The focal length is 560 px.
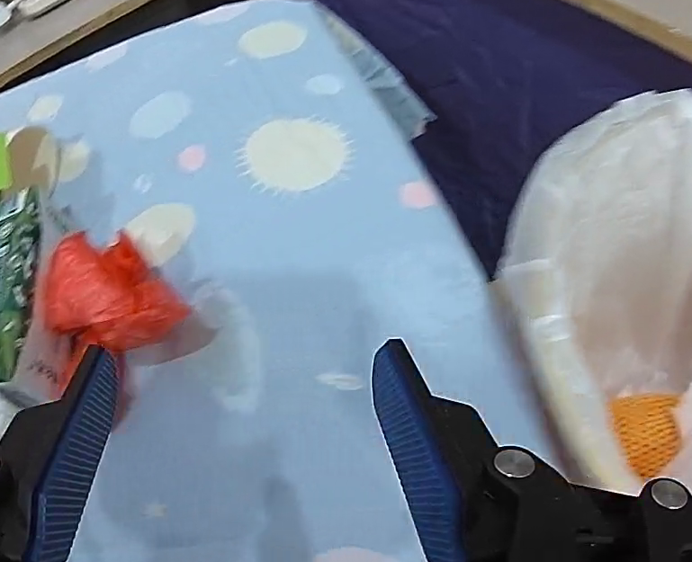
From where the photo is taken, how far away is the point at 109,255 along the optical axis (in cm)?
24.5

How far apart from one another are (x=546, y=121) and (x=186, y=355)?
46.5cm

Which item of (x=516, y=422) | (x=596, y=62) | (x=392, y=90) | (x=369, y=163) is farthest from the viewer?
(x=392, y=90)

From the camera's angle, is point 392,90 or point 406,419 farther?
point 392,90

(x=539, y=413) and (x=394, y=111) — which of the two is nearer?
(x=539, y=413)

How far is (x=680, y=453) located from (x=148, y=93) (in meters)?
0.46

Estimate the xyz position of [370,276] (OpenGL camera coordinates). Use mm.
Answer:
(12, 2, -268)

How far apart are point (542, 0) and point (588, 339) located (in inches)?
11.79

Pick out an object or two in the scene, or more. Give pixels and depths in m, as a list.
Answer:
- red bag (106, 293): 0.233 m

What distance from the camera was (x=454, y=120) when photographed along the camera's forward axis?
68.7cm

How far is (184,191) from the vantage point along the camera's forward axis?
314 mm

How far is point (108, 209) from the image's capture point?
0.32 metres

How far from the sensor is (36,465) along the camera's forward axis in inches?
2.90

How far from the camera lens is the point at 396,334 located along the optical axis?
0.814 feet

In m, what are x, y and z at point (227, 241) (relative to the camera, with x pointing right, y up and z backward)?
(-0.062, 0.021, -0.288)

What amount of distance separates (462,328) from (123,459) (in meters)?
0.16

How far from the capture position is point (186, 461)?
0.22 meters

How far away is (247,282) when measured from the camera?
0.893 ft
